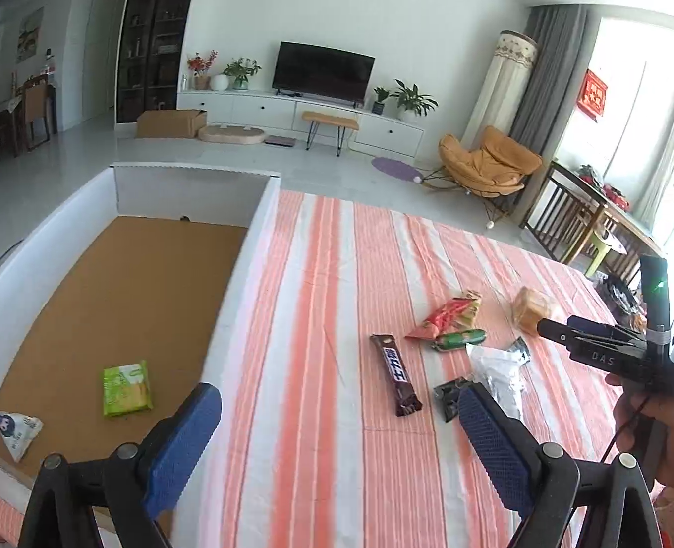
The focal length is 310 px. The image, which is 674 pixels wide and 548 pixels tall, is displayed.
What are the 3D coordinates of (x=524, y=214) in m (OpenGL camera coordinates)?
(1.613, 0.546, -2.249)

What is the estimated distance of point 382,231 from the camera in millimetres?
576

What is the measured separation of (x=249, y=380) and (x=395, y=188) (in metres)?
2.119

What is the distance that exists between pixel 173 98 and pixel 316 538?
330.1cm

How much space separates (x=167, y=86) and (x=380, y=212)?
2920 millimetres

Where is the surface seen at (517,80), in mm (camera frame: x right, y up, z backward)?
(1556, 1742, -1928)

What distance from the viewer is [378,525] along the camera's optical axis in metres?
0.195

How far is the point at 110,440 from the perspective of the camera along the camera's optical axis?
18.5 cm

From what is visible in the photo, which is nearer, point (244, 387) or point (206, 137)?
point (244, 387)

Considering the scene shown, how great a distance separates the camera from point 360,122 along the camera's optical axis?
2495mm

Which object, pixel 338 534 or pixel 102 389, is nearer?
pixel 338 534

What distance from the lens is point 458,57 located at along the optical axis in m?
2.179

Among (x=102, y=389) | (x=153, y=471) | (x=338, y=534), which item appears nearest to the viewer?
(x=153, y=471)

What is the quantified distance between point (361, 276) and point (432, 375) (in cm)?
18.1

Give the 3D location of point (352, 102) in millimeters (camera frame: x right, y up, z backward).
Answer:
(144, 1615, -2541)

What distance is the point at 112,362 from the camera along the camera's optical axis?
244 mm

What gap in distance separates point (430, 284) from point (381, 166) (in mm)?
2252

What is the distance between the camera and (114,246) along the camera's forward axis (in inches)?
14.68

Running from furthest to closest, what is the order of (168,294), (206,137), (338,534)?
(206,137) → (168,294) → (338,534)

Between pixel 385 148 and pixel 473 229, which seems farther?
pixel 385 148

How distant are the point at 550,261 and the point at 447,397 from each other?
667 millimetres

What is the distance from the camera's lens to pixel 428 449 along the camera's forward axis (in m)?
0.264

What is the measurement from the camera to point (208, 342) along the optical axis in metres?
0.300
